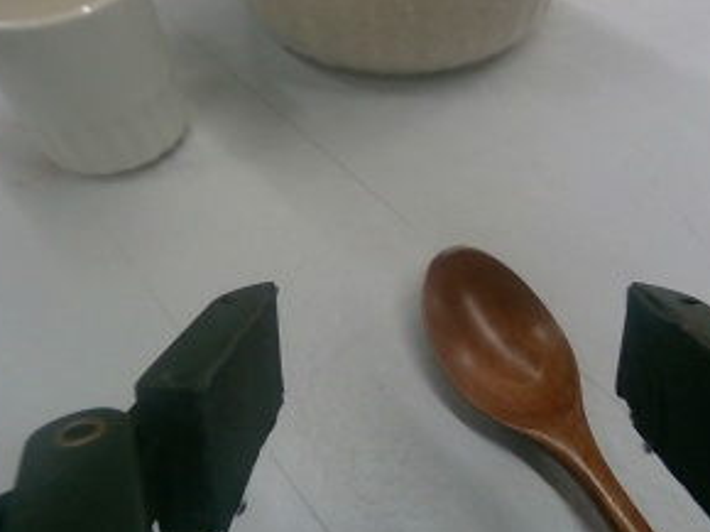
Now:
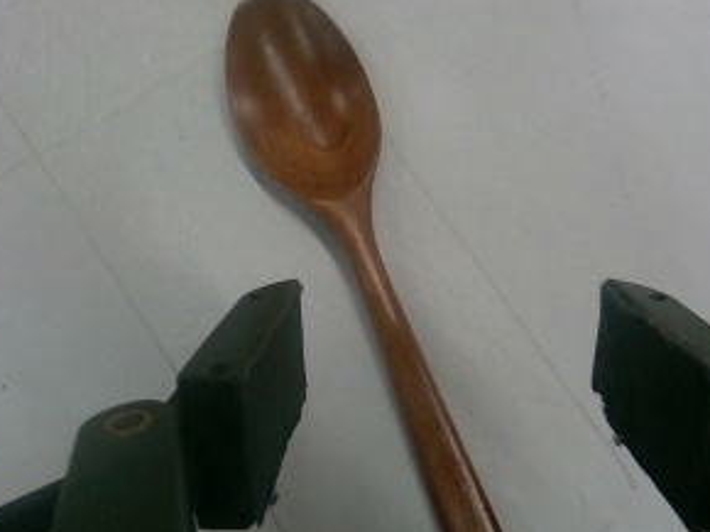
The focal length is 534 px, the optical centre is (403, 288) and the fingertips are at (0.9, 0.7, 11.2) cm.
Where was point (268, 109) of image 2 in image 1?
[471, 345]
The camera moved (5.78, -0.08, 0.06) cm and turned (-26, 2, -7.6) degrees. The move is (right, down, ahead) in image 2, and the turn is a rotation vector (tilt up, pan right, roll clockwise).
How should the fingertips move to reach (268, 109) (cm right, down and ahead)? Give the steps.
Match in image 1: (471, 345)
Lens distortion: small
Without the rotation = (471, 345) rotated by (26, -2, 7.6) degrees = (463, 104)
Shift in x = 463 - 268 = 195 px
Pixels from centre = 463 - 403 = 60 px
Depth = (focal length * move right - pixels from centre * move ahead) / shift = (534 * 5.78 - 60 * 0.06) / 195 = (3086.52 - 3.6) / 195 = 3082.92 / 195 = 15.8 cm
Right of the camera = (x - centre x) * depth / focal length = (268 - 403) * 15.8 / 534 = -4.0 cm
Down from the camera = (y - centre y) * depth / focal length = (109 - 288) * 15.8 / 534 = -5.3 cm
Offset = (right, down, depth) - fingertips = (-4.0, -5.3, 15.8) - (0.9, 0.7, 11.2) = (-4.9, -6.0, 4.6) cm
Would closing now pinch that exact spot? no
